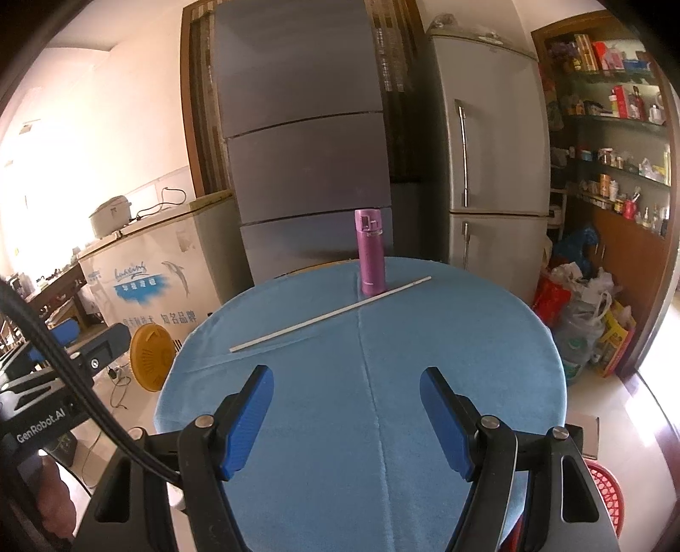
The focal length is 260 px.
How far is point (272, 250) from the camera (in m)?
0.963
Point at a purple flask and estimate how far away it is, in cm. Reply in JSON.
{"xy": [370, 251], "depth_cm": 62.5}
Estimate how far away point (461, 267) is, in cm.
99.3
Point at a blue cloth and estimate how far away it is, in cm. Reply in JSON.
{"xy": [340, 445], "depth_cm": 33.2}
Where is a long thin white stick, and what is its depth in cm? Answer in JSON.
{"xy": [330, 314], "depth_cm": 62.5}
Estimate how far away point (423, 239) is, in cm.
153.3
